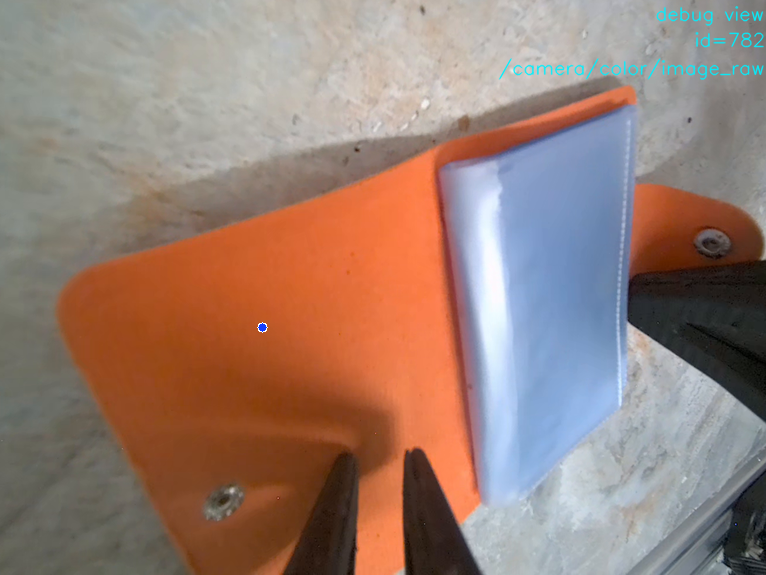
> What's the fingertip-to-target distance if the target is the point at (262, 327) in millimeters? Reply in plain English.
Straight-line range from the fingertips to the point at (262, 327): 45 millimetres.
